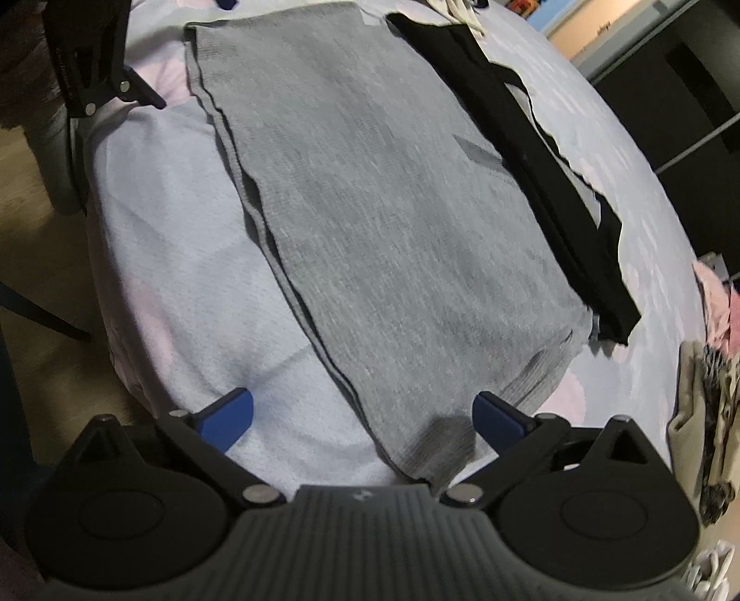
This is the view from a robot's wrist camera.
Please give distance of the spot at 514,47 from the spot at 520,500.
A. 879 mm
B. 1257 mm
A
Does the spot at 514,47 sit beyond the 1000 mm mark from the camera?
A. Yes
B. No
B
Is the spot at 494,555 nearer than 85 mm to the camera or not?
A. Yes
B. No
A
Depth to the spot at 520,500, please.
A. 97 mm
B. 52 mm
B
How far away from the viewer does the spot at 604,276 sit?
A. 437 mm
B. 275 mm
B
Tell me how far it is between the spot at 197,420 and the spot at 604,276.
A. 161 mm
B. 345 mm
B
